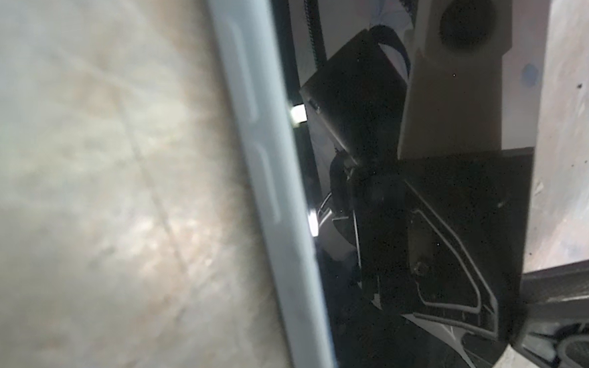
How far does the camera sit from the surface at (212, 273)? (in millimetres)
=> 69 millimetres
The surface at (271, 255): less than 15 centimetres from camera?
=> Yes
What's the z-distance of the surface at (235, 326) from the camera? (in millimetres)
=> 74 millimetres
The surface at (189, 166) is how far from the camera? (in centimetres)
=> 6.2 centimetres
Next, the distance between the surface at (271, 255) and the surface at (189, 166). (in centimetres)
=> 2.0 centimetres
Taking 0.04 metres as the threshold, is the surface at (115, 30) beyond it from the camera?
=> Yes
